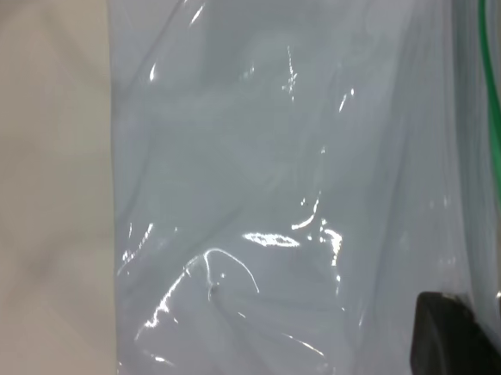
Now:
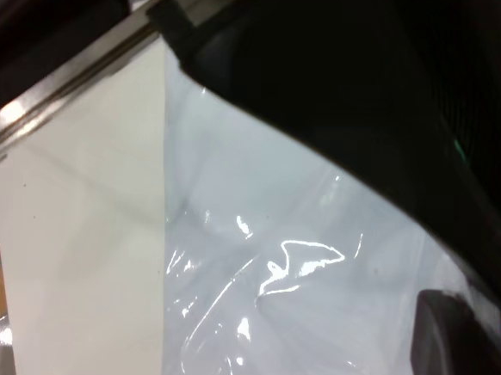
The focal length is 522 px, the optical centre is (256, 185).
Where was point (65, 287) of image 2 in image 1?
[6, 320]
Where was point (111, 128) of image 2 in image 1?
[39, 151]
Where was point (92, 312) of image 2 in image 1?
[35, 342]
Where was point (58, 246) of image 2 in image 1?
out of view
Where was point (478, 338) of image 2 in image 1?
on the gripper
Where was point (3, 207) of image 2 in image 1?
out of view
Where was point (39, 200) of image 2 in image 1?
out of view
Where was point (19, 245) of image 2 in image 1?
out of view
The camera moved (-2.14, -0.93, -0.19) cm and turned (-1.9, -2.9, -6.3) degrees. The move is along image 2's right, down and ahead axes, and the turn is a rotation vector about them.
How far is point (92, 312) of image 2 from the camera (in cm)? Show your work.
In image 1: (35, 342)
Lens distortion: small
Without the rotation = (35, 342) rotated by (1.9, 2.9, 6.3) degrees = (53, 297)
Disparity in x = 53 - 92 = -39 px
Pixels from centre = 53 - 256 = -203 px
Depth = (focal length * move right - pixels from centre * move ahead) / disparity = (522 * (-2.14) - (-203) * (-0.19)) / (-39) = (-1117.08 - 38.57) / (-39) = -1155.65 / (-39) = 29.6 cm
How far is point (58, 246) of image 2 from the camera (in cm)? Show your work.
In image 1: out of view, so can't triangulate
Estimated depth: about 33.0 cm
